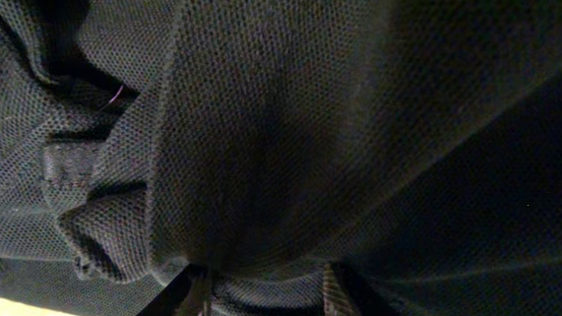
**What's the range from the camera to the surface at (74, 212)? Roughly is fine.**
Roughly 7 centimetres

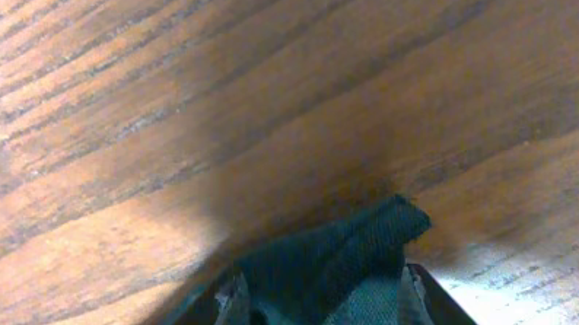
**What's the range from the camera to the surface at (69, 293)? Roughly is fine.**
Roughly 14 centimetres

